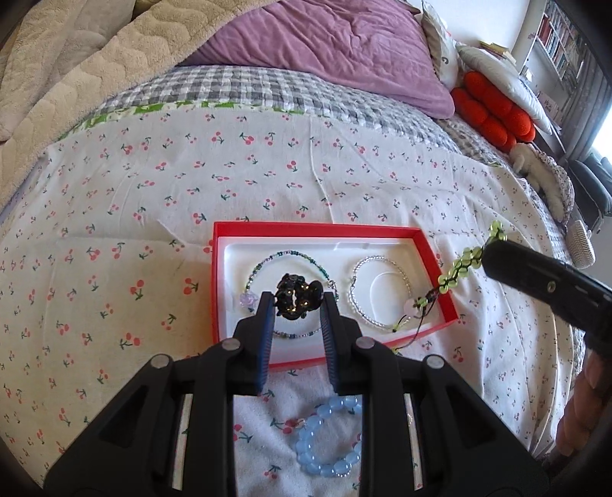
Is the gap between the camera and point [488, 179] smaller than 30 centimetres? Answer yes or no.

No.

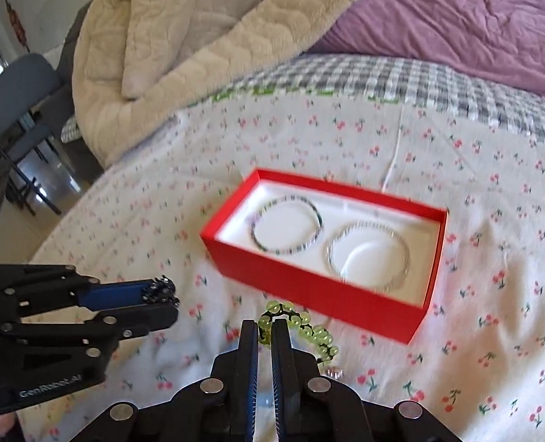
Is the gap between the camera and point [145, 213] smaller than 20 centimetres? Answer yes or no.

No.

